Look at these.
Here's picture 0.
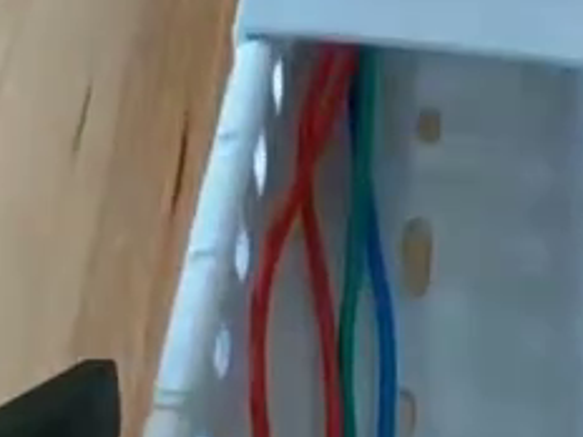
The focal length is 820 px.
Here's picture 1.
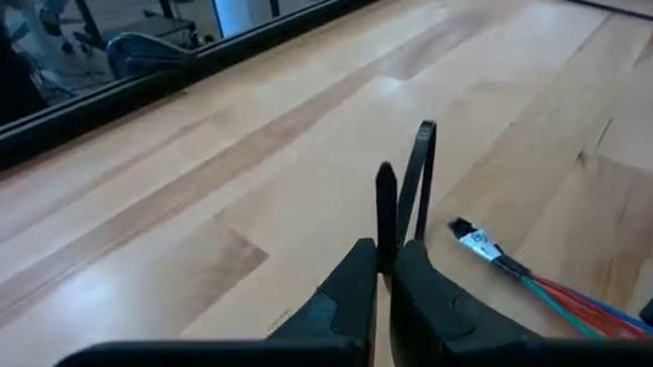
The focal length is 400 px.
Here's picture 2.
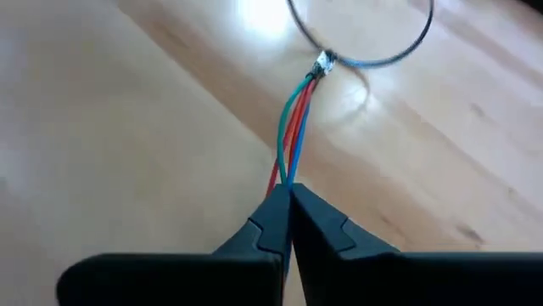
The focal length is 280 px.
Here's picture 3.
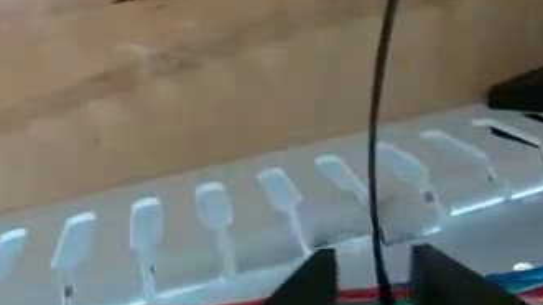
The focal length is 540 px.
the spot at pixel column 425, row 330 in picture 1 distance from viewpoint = 0.065 metres
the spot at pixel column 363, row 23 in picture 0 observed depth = 0.109 metres
